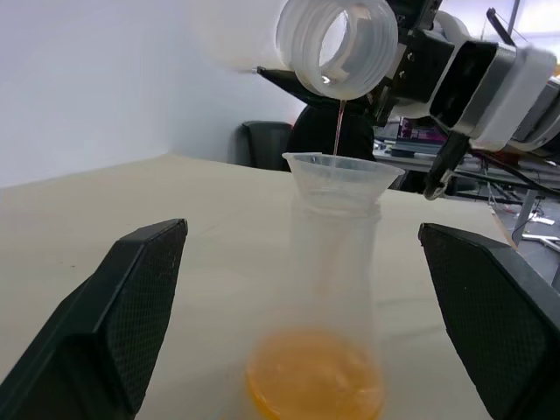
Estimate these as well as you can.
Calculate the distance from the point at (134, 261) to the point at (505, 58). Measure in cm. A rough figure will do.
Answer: 18 centimeters
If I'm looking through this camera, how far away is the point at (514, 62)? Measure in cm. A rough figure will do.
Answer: 16 centimeters
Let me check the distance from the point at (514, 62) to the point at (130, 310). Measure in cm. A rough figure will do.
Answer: 19 centimeters
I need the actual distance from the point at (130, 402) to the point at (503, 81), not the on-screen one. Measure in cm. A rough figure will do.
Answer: 20 centimeters
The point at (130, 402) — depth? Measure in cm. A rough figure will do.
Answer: 6 centimeters
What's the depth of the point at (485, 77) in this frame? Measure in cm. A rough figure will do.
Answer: 17 centimeters
